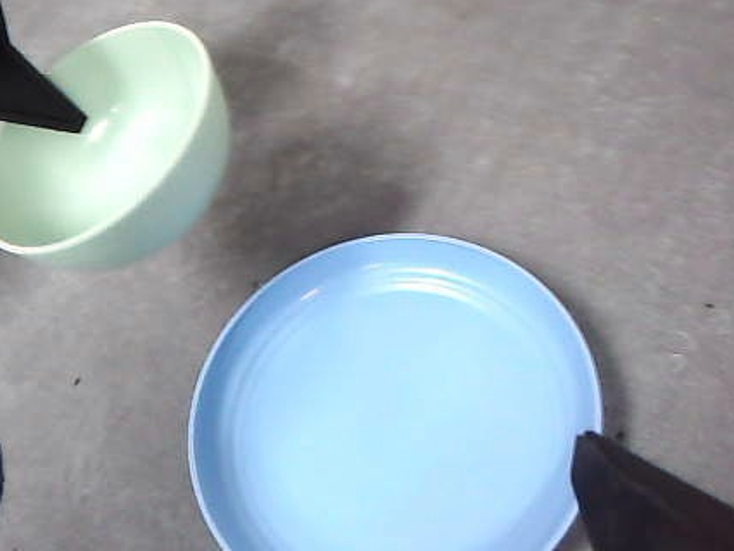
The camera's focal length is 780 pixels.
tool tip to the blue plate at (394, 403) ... 282 millimeters
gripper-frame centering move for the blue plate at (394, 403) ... right by 55 millimeters; down by 134 millimeters
